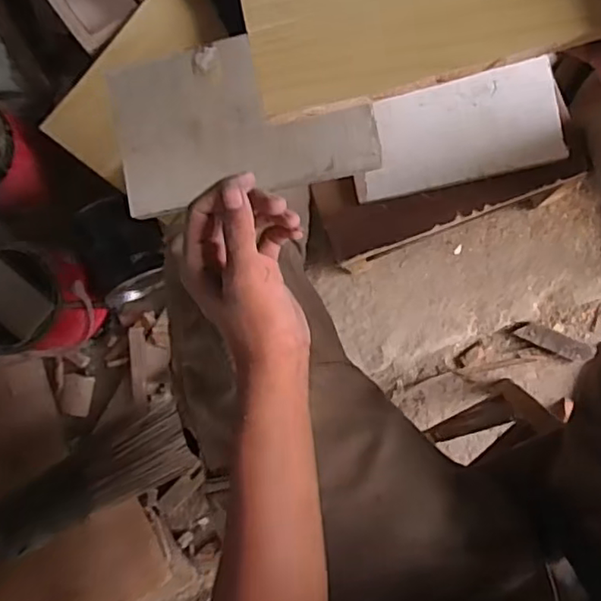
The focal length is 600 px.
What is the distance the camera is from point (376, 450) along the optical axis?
1.578 feet

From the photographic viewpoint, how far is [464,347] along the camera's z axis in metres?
0.922

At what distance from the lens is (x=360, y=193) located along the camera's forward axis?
0.708 meters

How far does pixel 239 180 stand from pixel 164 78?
0.253 m

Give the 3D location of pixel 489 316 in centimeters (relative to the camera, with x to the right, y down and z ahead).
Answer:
(30.1, 2.3, 90.6)

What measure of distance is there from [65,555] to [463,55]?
2.532ft

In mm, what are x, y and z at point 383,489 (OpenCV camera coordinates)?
(69, 146, 465)

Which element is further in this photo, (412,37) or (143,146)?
(143,146)

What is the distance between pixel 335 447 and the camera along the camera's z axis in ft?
1.563

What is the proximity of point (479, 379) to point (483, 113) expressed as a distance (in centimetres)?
43.8

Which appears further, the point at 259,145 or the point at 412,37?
the point at 259,145

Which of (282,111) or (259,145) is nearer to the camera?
(282,111)

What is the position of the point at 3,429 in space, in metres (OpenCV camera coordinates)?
(-0.405, 0.179, 0.935)

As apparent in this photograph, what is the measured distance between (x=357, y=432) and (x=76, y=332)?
583 mm

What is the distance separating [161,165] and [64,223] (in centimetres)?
45.4

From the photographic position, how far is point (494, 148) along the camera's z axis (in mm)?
664

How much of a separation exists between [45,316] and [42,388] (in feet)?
0.589

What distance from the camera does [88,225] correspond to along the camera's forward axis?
3.345 feet

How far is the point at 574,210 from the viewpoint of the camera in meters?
0.863

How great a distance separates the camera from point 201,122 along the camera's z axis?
1.959ft

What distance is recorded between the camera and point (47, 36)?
1.013 meters
